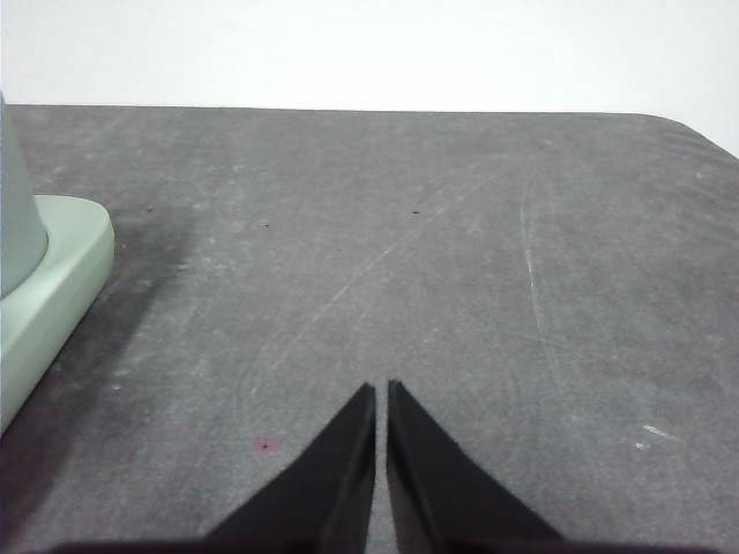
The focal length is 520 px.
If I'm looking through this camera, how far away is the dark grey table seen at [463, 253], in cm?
Approximately 39.8 cm.
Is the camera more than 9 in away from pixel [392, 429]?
No.
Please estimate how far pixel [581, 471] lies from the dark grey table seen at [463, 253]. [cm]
Approximately 19.2 cm.
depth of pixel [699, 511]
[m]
Approximately 0.228 m.
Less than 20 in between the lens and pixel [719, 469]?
Yes.
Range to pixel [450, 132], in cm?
Approximately 63.0 cm.
